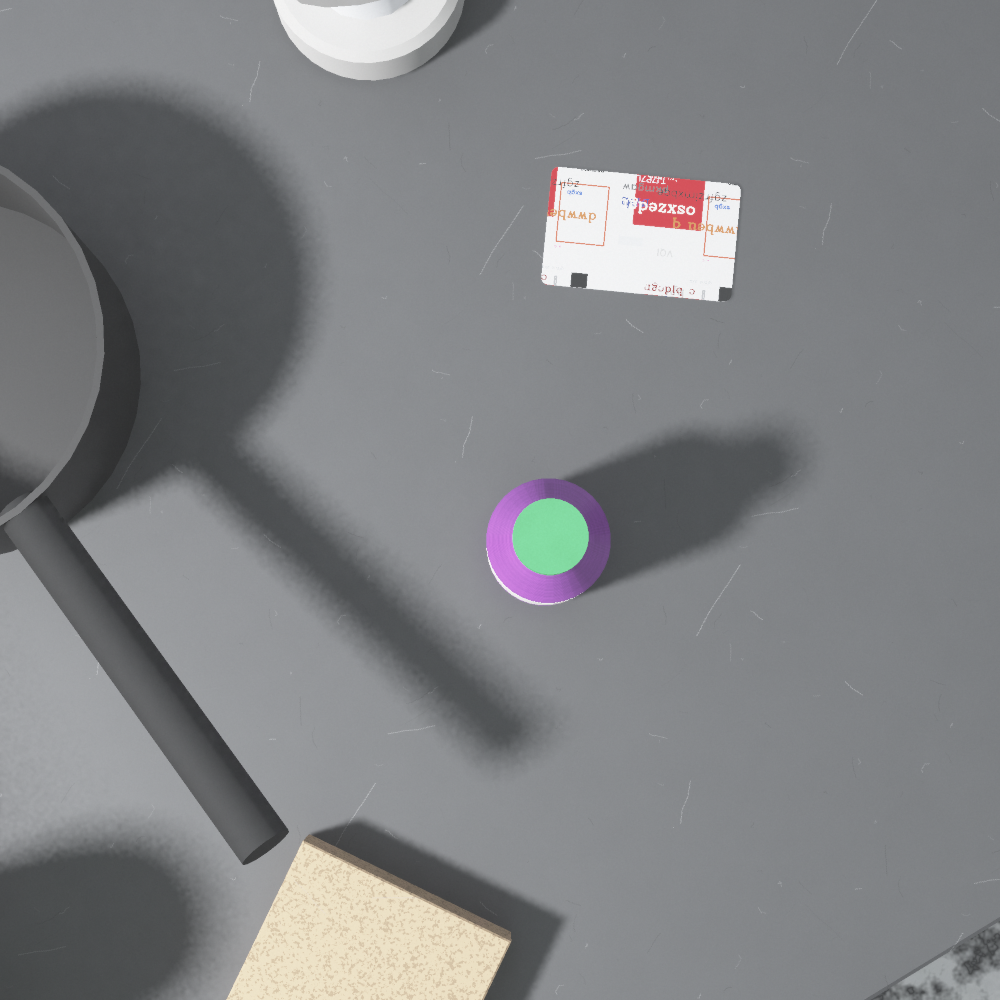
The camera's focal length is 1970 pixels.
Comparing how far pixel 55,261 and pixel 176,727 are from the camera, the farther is pixel 55,261.
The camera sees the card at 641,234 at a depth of 0.888 metres.
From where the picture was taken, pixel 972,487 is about 0.881 metres away.
